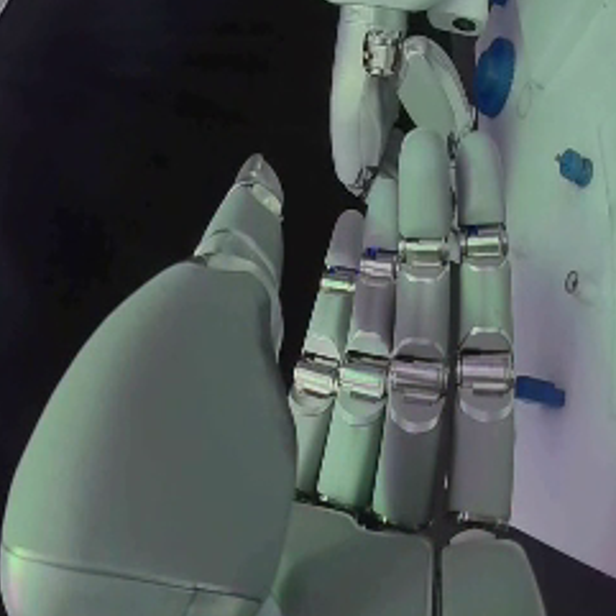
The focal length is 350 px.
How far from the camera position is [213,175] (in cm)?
66.6

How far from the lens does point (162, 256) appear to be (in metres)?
0.644

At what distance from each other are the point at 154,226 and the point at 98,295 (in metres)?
0.169

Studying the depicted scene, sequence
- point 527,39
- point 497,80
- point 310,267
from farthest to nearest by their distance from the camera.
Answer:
1. point 310,267
2. point 497,80
3. point 527,39

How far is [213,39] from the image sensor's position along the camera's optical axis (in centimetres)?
70.1

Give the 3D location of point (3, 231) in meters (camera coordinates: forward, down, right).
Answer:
(0.649, -0.157, -0.765)

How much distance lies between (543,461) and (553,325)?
0.205 feet

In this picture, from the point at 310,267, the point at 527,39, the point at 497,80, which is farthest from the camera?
the point at 310,267

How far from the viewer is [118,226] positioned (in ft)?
2.137

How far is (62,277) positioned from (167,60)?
1.573 ft

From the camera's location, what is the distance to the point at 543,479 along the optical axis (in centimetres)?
16.5

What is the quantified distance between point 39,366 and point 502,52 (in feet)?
2.934

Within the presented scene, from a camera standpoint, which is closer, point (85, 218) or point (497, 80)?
point (497, 80)

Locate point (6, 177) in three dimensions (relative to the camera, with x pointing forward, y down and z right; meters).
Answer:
(0.668, -0.283, -0.793)

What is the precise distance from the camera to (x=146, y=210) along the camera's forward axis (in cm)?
65.5

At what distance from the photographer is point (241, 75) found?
0.691 metres

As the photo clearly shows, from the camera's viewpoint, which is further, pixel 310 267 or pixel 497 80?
pixel 310 267

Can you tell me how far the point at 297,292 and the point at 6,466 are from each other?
0.748 metres

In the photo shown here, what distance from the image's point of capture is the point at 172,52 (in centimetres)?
69.8

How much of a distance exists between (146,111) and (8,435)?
69.7cm

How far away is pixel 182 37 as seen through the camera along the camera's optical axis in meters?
0.703

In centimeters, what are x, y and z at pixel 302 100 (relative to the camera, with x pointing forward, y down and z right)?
(68.7, -35.0, -0.3)
